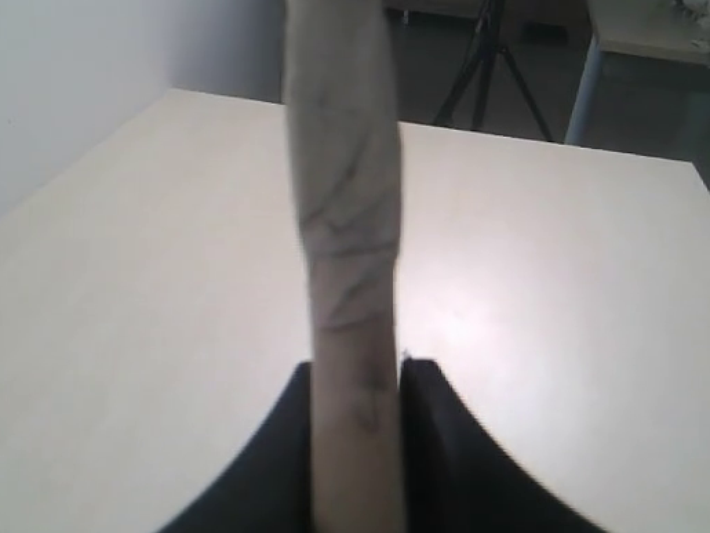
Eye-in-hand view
Query: Need to know if pixel (171, 124) is further from the camera than pixel (211, 308). Write 1 for yes and 0 for no.
Result: 1
Query: Need to know if pixel (439, 98) is further from the camera than pixel (48, 269). Write 1 for yes and 0 for no.
Result: 1
Query: Need to know if pixel (120, 261) is further from the camera than pixel (441, 452). Write 1 for yes and 0 for no.
Result: 1
Query: In this picture, how far from the camera is pixel (572, 278)?
Result: 0.610 m.
